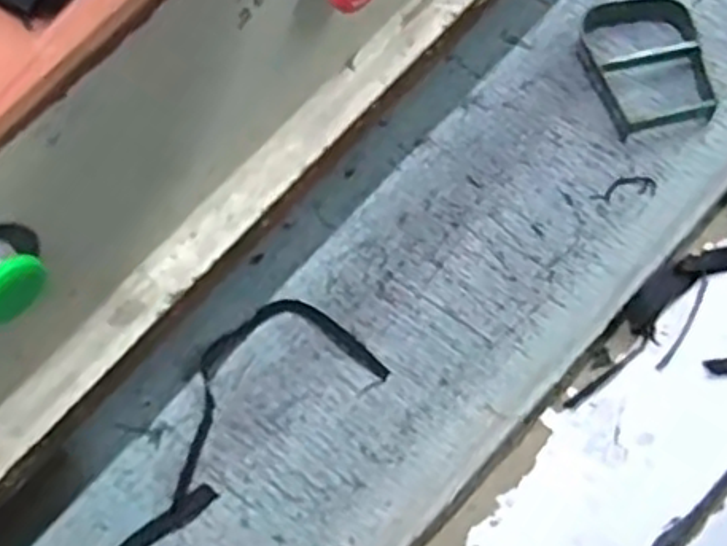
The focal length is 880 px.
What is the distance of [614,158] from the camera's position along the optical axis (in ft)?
2.093

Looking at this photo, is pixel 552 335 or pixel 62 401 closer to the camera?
pixel 62 401

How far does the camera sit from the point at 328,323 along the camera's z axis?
2.078 ft

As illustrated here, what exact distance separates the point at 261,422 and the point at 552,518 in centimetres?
21.1

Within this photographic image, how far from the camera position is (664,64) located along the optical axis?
643 mm

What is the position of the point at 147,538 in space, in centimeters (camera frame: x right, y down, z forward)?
(-14.7, 18.1, 60.8)

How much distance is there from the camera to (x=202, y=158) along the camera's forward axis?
553 millimetres

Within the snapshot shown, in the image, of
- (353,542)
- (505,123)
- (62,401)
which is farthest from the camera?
(505,123)

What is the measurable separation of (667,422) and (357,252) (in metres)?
0.250

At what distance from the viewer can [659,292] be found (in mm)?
621

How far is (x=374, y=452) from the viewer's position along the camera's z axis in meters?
0.599

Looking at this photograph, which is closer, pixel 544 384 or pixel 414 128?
pixel 544 384

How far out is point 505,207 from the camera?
2.099 feet

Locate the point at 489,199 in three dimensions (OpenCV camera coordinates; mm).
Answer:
(92, -53, 644)

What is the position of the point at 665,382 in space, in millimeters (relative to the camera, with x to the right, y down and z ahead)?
(213, 77, 616)

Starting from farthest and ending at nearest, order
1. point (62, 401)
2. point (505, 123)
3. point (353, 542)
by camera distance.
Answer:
1. point (505, 123)
2. point (353, 542)
3. point (62, 401)

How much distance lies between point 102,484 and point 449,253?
293 mm

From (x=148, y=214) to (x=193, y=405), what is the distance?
0.156 metres

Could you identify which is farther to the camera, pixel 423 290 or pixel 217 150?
pixel 423 290

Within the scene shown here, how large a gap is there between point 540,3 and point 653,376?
0.299m

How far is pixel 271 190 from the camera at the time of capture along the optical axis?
0.548 meters

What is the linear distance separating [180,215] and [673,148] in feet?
1.158

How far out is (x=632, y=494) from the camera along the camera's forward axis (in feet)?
1.962
